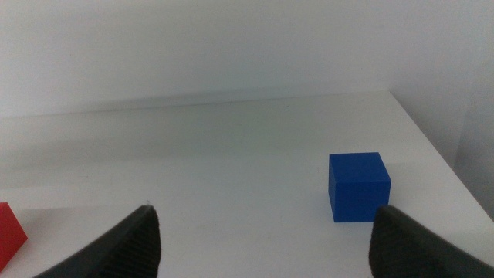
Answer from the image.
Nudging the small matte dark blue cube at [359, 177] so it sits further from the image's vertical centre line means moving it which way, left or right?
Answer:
Right.
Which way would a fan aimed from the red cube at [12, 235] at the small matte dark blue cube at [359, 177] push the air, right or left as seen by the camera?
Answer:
Right.
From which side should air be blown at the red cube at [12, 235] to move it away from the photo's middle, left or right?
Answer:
Right.
